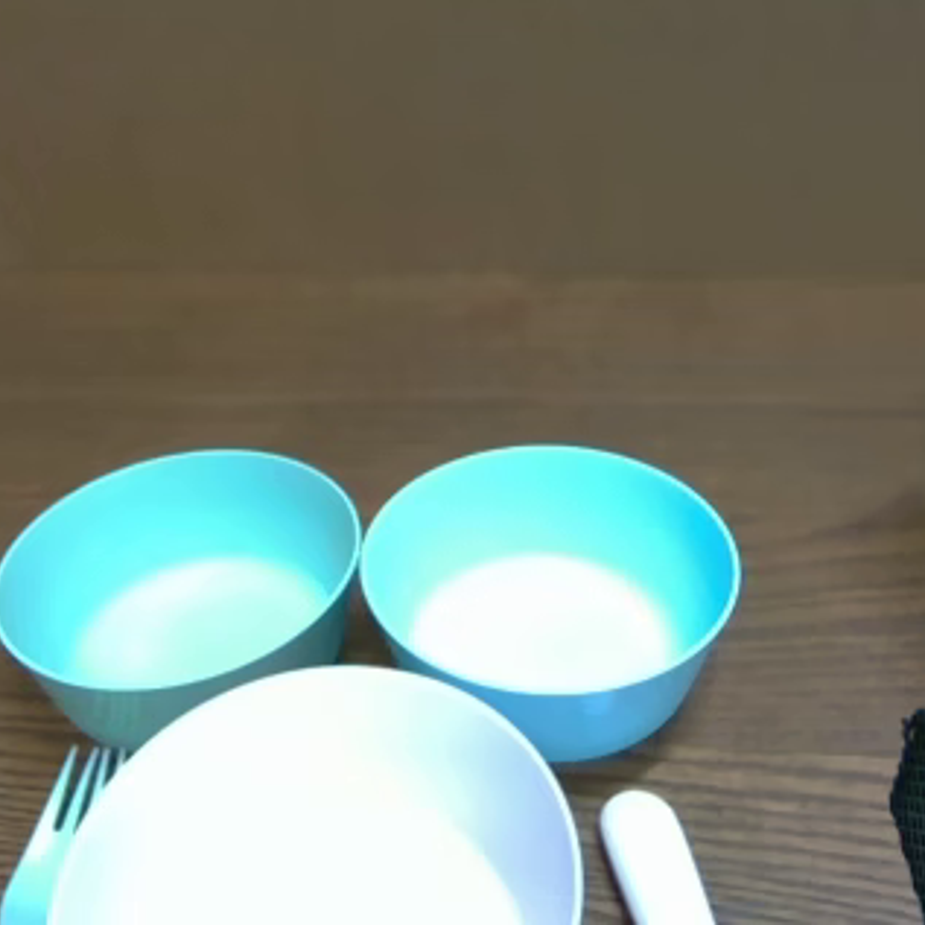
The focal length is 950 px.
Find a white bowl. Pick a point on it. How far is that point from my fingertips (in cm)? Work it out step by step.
Where the fingertips would meet: pixel (430, 738), depth ≈ 9.5 cm
White bowl: pixel (342, 798), depth ≈ 26.4 cm
Forward = object depth - fingertip depth = 26.4 - 9.5 = 16.9 cm
Right of the fingertips ≈ -2.6 cm
Down from the fingertips ≈ 7.7 cm
Straight-line distance = sqrt(forward^2 + right^2 + down^2) = sqrt(16.9^2 + (-2.6)^2 + 7.7^2) = 18.8 cm
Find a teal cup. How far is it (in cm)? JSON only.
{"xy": [550, 573], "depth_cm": 36.1}
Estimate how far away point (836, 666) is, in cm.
31.5
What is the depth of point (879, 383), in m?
0.470
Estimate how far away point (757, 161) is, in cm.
55.0
